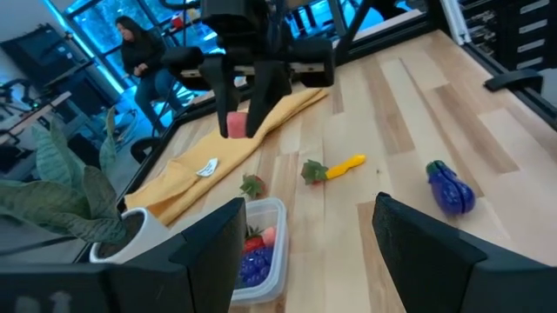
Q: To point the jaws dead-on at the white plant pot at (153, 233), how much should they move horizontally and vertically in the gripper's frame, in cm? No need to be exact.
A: left by 19 cm, then down by 18 cm
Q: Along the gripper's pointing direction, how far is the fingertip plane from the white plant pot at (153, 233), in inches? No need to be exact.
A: about 9 in
